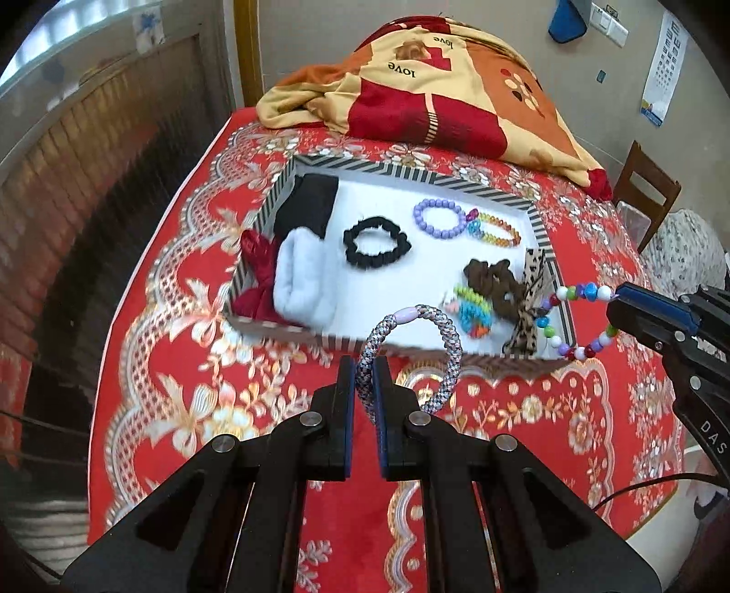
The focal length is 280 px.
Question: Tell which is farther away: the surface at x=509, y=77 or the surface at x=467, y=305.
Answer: surface at x=509, y=77

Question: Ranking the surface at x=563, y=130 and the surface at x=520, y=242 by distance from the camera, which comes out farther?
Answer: surface at x=563, y=130

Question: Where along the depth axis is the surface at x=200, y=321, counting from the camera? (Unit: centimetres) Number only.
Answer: 23.6

